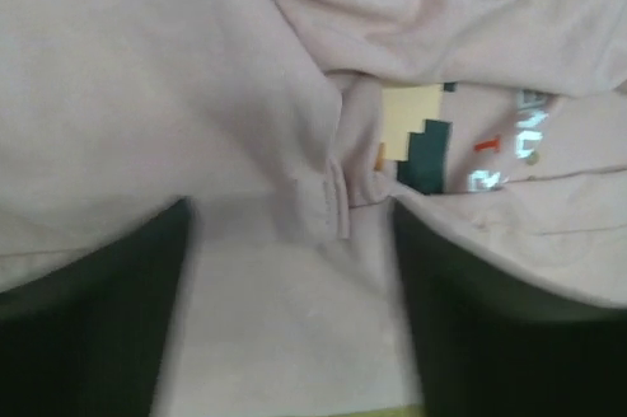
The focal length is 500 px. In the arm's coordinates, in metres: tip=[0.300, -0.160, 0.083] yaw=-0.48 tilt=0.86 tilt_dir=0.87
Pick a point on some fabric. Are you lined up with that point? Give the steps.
Fabric: at (148, 18)
Spot straight below the gripper: (256, 182)
Offset right in the picture ≈ -0.042 m
Offset up in the picture ≈ 0.065 m
Picture right, in the arm's axes = (cos(yaw), sin(yaw)) = (cos(-0.48), sin(-0.48)) = (0.887, -0.462)
Picture up, in the arm's axes = (-sin(yaw), cos(yaw)) = (0.462, 0.887)
Move = offset right × picture right + offset up × picture up = -0.042 × (0.887, -0.462) + 0.065 × (0.462, 0.887) = (-0.007, 0.077) m
Goal = tip + move = (0.300, -0.160) + (-0.007, 0.077) = (0.293, -0.083) m
Distance to move = √((-0.007)² + 0.077²) = 0.077 m
Lined up (within 0.02 m)? 0.077 ≥ 0.02, so no
